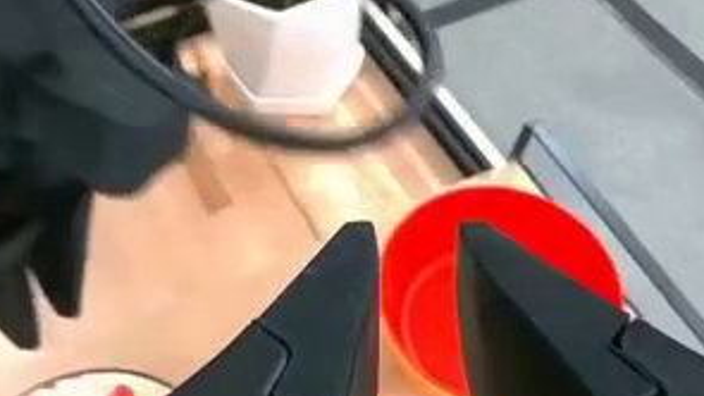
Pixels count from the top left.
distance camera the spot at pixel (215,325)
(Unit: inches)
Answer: Around 17.0 in.
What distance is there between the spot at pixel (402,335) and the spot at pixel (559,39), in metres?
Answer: Around 1.764 m.
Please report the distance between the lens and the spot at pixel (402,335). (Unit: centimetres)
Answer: Around 40.2 cm.
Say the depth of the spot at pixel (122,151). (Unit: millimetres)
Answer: Around 281 mm.
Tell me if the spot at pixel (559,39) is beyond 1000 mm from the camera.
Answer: Yes.
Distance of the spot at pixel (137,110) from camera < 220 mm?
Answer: No.
